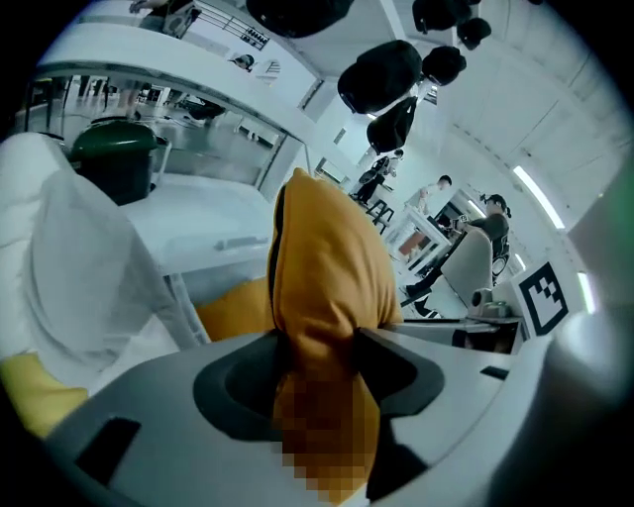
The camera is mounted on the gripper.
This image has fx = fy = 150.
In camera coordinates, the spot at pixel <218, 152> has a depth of 25 in.
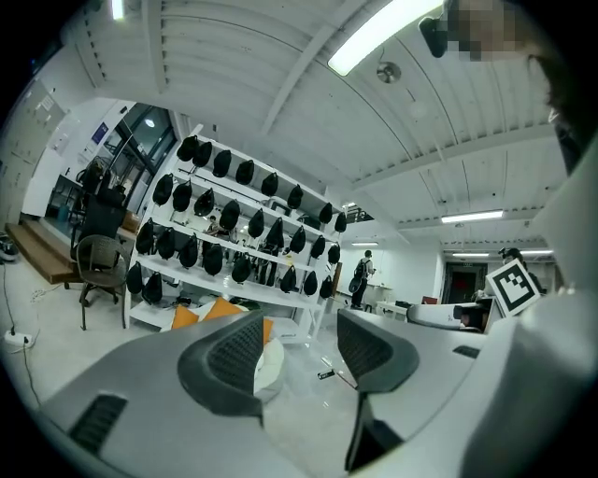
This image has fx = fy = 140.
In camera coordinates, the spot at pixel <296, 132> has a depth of 74 in.
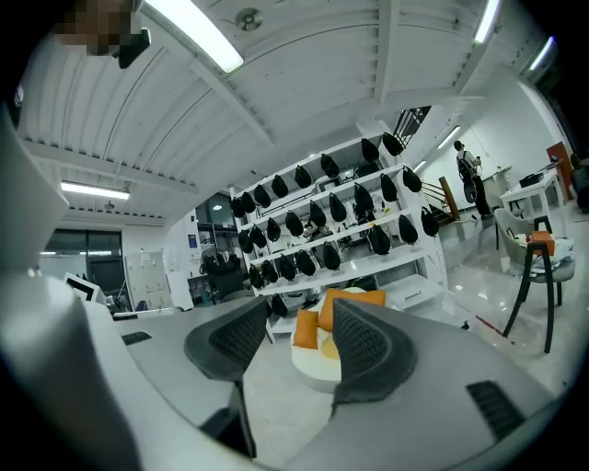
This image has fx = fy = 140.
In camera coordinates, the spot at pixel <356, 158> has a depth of 61 in.
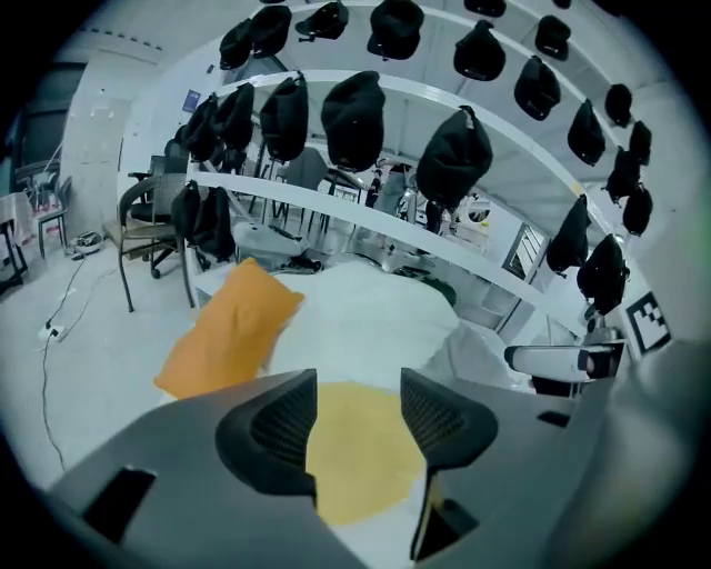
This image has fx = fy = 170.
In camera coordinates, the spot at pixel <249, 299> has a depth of 13 in.
